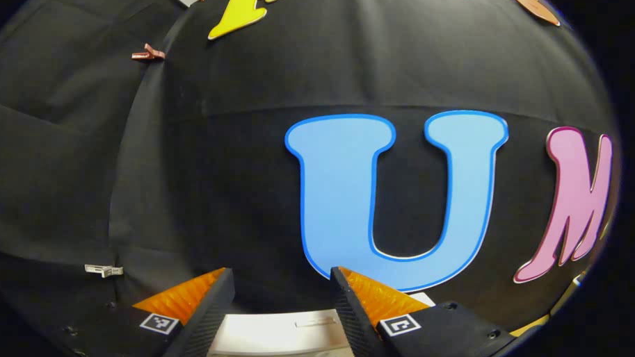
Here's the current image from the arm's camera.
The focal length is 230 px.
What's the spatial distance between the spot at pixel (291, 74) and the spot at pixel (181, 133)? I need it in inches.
11.7

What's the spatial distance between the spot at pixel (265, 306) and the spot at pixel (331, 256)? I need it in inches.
8.3

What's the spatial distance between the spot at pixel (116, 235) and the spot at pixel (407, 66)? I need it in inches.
29.2

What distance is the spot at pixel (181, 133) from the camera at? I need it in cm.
43.5

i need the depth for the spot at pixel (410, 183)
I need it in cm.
28.9

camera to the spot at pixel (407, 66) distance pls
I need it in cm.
28.5

